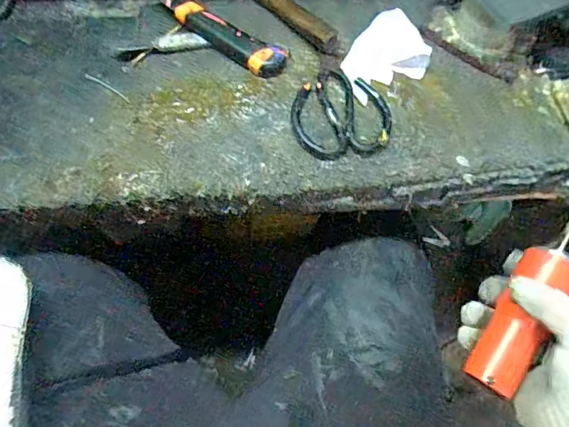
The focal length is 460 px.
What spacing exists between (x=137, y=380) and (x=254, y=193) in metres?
0.21

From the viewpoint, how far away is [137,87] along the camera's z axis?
0.50m

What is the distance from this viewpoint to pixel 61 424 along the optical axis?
384mm

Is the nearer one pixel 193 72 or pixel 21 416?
pixel 21 416

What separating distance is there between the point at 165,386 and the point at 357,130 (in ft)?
1.06

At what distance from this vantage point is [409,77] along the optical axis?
508 mm

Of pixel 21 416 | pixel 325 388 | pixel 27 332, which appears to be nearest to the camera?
pixel 21 416

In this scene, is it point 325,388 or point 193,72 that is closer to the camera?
point 325,388

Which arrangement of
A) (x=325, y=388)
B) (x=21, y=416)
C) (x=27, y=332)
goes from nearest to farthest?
(x=21, y=416), (x=27, y=332), (x=325, y=388)

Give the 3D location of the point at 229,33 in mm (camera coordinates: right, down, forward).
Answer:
(-61, -198, 502)

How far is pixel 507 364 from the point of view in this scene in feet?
1.20

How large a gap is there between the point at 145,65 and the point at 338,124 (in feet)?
0.75

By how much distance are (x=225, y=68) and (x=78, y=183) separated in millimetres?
196

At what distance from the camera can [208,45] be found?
51.6 centimetres

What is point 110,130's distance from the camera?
47.4cm

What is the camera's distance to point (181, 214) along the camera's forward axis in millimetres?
466

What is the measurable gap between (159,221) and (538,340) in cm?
35.4

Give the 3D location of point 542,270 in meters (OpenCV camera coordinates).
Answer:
(0.211, 0.046, 0.379)

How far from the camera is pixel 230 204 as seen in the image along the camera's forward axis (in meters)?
0.46

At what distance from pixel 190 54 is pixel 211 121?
0.318 feet

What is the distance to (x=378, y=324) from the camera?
47.5 centimetres

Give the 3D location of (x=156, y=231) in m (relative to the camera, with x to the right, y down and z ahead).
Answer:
(-0.131, 0.018, 0.473)

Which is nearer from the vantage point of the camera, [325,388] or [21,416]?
[21,416]
